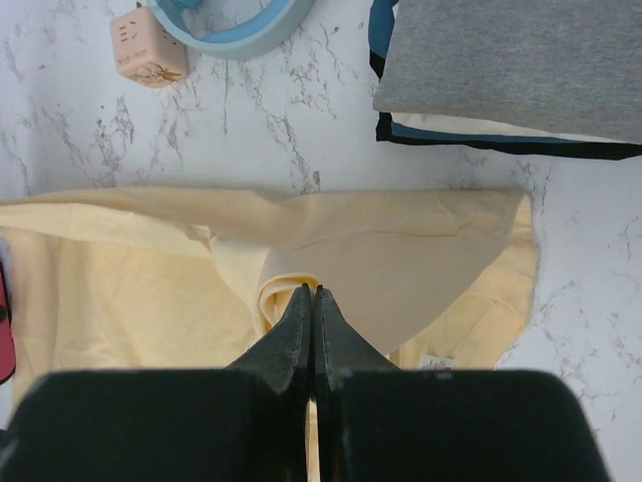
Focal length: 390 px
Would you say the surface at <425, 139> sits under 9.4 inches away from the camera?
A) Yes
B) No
B
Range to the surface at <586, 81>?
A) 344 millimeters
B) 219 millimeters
B
